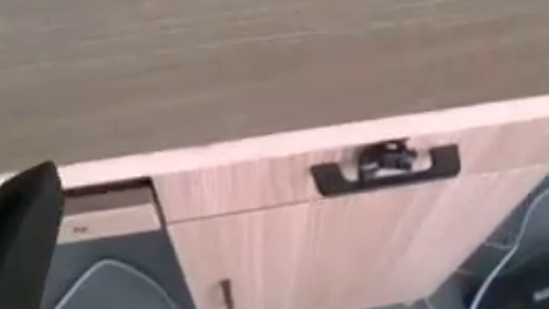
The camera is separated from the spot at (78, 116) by 0.39 metres.
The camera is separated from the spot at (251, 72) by 0.41 metres.
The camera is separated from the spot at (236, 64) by 0.41 metres.
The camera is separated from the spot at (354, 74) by 0.41 metres.
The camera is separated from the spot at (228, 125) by 0.39 metres.
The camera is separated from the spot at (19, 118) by 0.39 metres.
